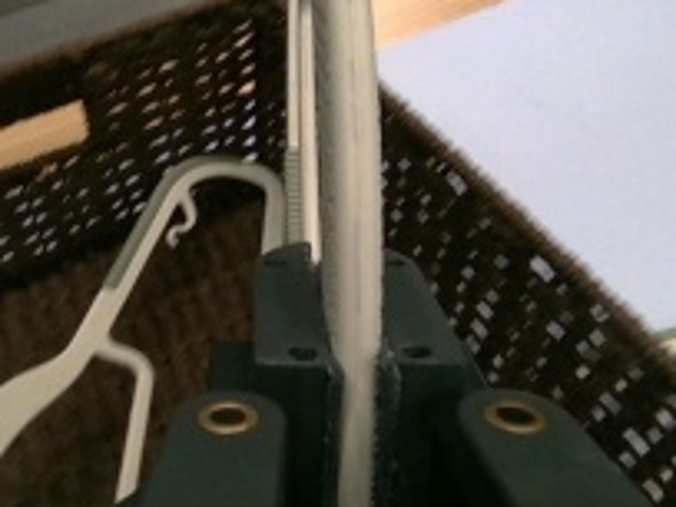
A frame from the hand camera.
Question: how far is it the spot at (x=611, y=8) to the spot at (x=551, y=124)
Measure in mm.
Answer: Around 144 mm.

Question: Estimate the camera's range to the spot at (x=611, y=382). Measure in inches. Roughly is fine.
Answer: Somewhere near 9 in.

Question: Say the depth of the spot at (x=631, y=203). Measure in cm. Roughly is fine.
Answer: 42 cm from the camera.

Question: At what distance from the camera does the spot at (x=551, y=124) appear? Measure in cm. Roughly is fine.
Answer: Depth: 46 cm.

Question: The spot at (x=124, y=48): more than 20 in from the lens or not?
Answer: Nope

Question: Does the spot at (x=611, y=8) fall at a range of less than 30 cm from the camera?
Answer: Nope

